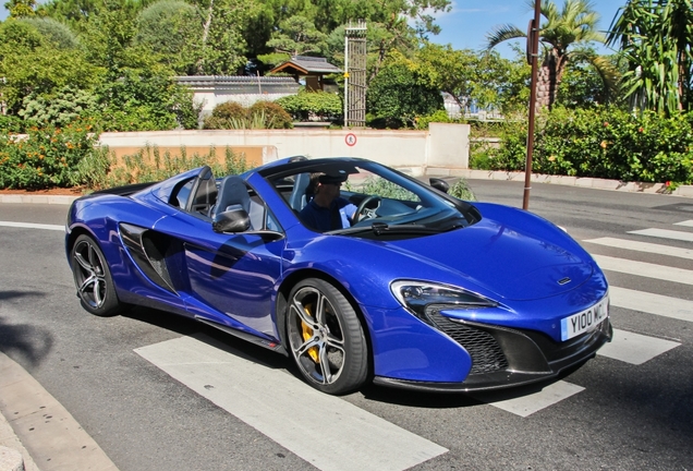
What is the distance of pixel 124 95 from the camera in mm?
20594

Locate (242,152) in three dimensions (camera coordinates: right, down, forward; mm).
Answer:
(-2093, -1677, 13820)

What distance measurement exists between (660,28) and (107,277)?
14076mm

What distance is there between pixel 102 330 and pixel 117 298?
0.96 feet

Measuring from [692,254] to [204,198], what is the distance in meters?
5.89

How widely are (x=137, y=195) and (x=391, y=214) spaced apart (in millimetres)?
2142

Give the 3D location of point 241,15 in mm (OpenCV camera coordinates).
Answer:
(-6352, -13263, 41500)

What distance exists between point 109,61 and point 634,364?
2038cm

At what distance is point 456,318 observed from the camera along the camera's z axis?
3.43 metres

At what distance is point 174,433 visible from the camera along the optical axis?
364cm

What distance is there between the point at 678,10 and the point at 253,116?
1337 cm

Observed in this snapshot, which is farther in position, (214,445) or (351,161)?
(351,161)

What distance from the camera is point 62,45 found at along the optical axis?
49656 millimetres

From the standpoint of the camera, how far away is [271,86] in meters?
40.4

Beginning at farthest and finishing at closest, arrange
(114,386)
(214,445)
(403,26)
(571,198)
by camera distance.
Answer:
(403,26), (571,198), (114,386), (214,445)

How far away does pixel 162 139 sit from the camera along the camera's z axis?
59.9 ft

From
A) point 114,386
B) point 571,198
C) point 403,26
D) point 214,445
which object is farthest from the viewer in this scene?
point 403,26

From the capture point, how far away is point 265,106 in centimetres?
2523

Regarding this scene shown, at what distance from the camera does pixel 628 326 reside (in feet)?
17.4

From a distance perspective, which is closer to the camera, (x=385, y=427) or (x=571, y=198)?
(x=385, y=427)

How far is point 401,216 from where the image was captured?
4598mm

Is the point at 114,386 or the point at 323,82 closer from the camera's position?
the point at 114,386

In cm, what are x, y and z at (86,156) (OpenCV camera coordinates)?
(-551, -167, 1456)
